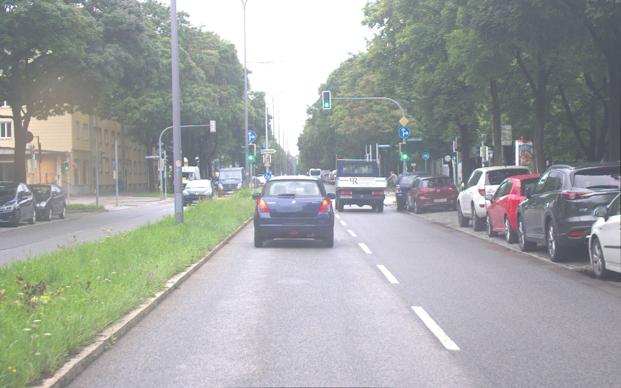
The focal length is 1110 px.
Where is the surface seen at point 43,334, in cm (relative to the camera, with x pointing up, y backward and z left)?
(-101, -778, 186)

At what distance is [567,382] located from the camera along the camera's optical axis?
26.9 feet

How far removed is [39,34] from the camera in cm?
4145

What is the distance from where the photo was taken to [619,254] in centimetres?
1583

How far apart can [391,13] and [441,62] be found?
503cm

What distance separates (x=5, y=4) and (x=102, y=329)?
3521cm

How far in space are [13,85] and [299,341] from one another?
131 ft

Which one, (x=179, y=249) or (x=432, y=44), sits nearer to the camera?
(x=179, y=249)

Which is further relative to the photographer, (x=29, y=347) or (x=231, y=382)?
(x=231, y=382)

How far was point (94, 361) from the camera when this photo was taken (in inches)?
337

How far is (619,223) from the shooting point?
15692 millimetres

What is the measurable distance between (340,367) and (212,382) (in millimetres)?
1182

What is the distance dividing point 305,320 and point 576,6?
631 inches

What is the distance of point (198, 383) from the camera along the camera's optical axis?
26.9 ft

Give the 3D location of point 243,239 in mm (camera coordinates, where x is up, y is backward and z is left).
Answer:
(-1144, -25999, 1527)

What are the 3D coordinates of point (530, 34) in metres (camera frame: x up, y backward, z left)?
(3.66, -26.19, -5.26)

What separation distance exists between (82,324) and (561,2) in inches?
719

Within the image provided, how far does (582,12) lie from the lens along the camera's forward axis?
2341 centimetres

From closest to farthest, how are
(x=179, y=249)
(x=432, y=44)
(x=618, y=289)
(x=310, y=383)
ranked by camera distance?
(x=310, y=383)
(x=618, y=289)
(x=179, y=249)
(x=432, y=44)

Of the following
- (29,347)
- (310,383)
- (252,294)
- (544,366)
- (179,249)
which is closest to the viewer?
(29,347)

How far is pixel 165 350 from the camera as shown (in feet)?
31.7

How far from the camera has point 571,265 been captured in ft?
61.6

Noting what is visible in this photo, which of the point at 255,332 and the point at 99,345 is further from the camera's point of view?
the point at 255,332
